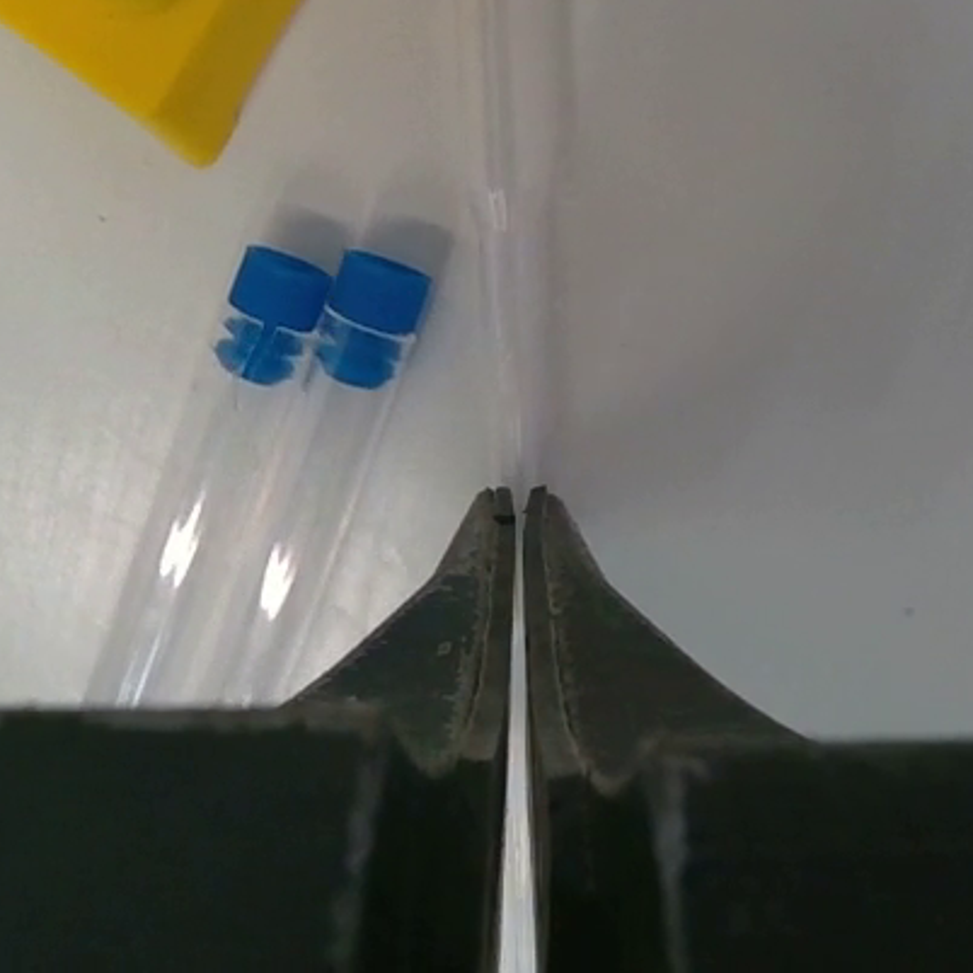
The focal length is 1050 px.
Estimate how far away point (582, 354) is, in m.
0.149
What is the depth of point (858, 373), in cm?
14.6
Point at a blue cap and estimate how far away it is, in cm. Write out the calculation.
Pixel: (277, 284)
Opposite edges: (238, 273), (321, 306)
Size in the image = sqrt((321 - 238)^2 + (306 - 273)^2) = 89 px
Physical size ≈ 1.2 cm
Distance from the camera = focal length * physical size / size in the image = 1050 * 1.2 / 89 = 14.2 cm
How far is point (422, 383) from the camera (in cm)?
15.1
